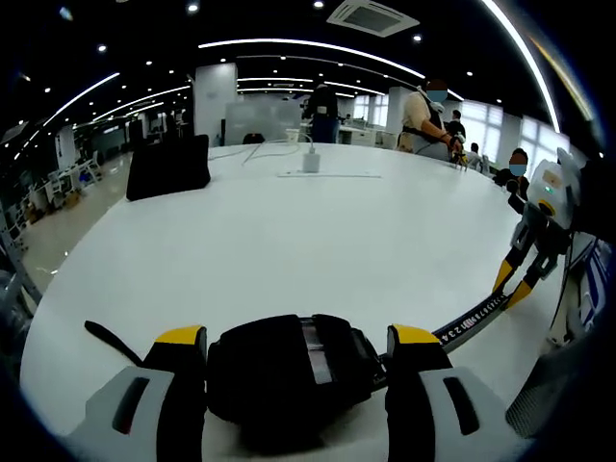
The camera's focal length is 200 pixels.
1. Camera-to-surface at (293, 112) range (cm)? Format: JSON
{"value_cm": 107.6}
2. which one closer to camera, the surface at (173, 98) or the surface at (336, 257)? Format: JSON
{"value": "surface at (336, 257)"}
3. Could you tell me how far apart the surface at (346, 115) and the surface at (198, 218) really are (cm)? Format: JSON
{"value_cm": 649.8}
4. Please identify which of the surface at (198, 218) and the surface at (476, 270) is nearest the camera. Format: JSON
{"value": "surface at (476, 270)"}
